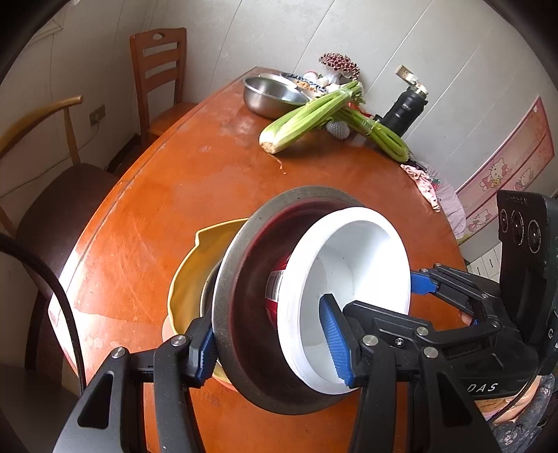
Compare the steel bowl at pixel (269,96) with the white bowl at pixel (352,275): which one is closer to the camera?
[1] the steel bowl
[2] the white bowl
2
Tell me the distance between the surface at (108,296) and the grey metal bowl at pixel (251,314).
[1] 10 centimetres
[2] 15 centimetres
[3] 22 centimetres
2
Could you estimate how far the yellow basin at pixel (195,279) is from the camera?
[1] 16 centimetres
[2] 5 centimetres
[3] 3 centimetres
[4] 9 centimetres
1
Taking the grey metal bowl at pixel (251,314) as the reference, how far behind it is the orange table at pixel (167,195) in depth?
[1] 6 centimetres
[2] 12 centimetres
[3] 3 centimetres
[4] 21 centimetres
2
